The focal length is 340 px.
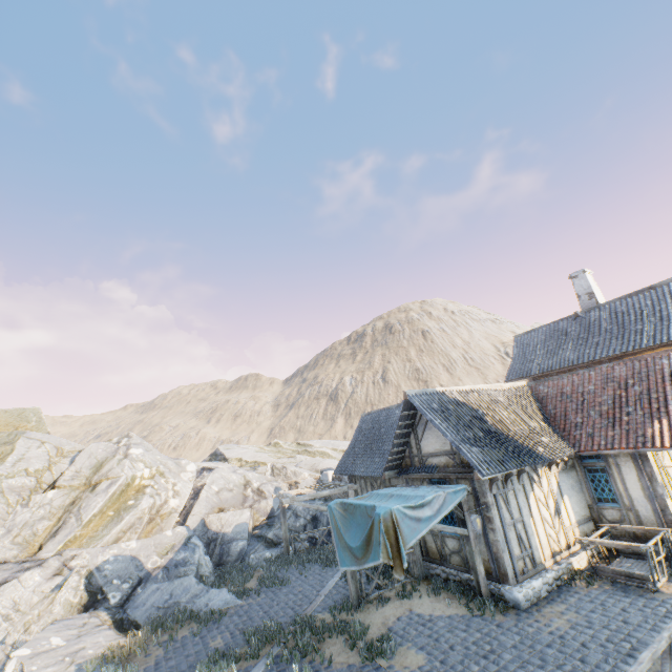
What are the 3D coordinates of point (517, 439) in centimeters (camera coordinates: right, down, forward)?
(652, 372, 1209)

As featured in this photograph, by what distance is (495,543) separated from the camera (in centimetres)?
1003

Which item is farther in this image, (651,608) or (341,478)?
(341,478)

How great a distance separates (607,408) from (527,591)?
724cm

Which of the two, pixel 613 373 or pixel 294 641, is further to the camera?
pixel 613 373

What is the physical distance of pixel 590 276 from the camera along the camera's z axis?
1958 cm

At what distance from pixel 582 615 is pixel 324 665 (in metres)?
6.49

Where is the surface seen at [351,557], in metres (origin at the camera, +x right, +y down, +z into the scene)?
(0.46, 6.70, 10.18)

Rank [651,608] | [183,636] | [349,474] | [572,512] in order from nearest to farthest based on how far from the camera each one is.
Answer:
[651,608]
[183,636]
[572,512]
[349,474]

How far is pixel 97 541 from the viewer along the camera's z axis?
1498 cm

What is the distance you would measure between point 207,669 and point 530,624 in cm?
821

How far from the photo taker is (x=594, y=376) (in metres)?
13.8

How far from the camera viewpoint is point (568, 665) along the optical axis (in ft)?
22.5

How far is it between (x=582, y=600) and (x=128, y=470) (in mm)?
20113

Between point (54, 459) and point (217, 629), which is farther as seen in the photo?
point (54, 459)

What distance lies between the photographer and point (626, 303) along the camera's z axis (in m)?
17.2

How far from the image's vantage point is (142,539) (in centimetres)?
1542

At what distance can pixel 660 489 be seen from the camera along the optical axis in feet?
35.2

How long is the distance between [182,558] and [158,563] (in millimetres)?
945

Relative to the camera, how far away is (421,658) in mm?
7746

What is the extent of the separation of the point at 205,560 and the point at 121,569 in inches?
128

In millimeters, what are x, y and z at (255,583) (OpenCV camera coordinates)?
(-3343, 10292, 13984)

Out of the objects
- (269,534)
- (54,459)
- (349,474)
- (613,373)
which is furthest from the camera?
(54,459)
